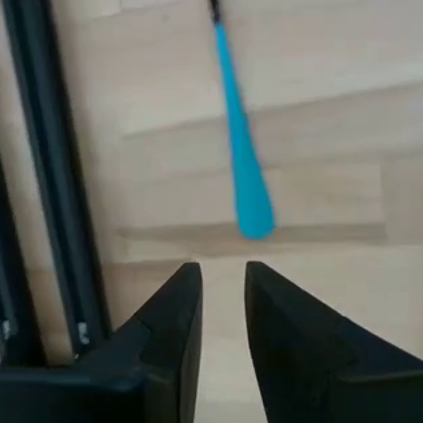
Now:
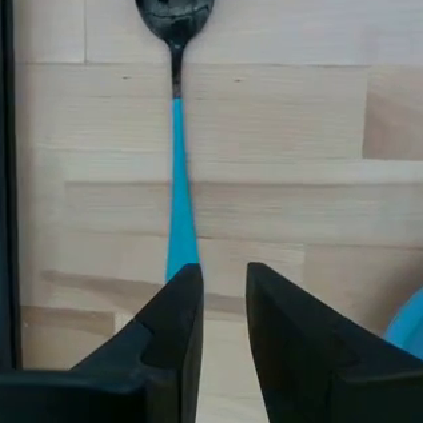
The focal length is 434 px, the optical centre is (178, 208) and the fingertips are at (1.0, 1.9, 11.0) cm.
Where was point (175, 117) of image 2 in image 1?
[219, 48]
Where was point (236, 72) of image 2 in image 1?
out of view
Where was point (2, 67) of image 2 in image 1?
[45, 34]
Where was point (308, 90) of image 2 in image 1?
out of view
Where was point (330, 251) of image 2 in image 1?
[410, 159]
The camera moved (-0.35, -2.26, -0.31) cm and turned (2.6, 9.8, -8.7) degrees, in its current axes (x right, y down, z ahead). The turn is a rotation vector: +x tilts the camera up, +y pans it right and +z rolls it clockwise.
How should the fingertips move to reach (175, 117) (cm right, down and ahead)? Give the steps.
Match in image 1: (219, 48)
Lens distortion: small
Without the rotation = (219, 48) rotated by (-2.6, -9.8, 8.7) degrees = (167, 73)
Shift in y = 73 - 117 = -44 px
Pixels from centre = 73 - 208 = -135 px
Depth = (focal length · move down - pixels from centre · move ahead) / shift = (434 · (-2.26) - (-135) · (-0.31)) / (-44) = (-980.84 - 41.85) / (-44) = -1022.69 / (-44) = 23.2 cm
Right of the camera = (x - centre x) · depth / focal length = (175 - 178) · 23.2 / 434 = -0.2 cm
Down from the camera = (y - centre y) · depth / focal length = (117 - 208) · 23.2 / 434 = -4.9 cm
From the fingertips = (right, down, depth) - fingertips = (-0.2, -4.9, 23.2) - (1.0, 1.9, 11.0) = (-1.2, -6.8, 12.2) cm
Would closing now pinch that exact spot? no
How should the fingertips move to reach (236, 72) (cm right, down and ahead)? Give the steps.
Match in image 1: out of view, so can't triangulate
Depth ≈ 22.4 cm
Right of the camera = (x - centre x) · depth / focal length = (236 - 178) · 22.4 / 434 = 3.0 cm
Down from the camera = (y - centre y) · depth / focal length = (72 - 208) · 22.4 / 434 = -7.0 cm
From the fingertips = (right, down, depth) - fingertips = (3.0, -7.0, 22.4) - (1.0, 1.9, 11.0) = (2.0, -8.9, 11.4) cm
Would closing now pinch that exact spot? no
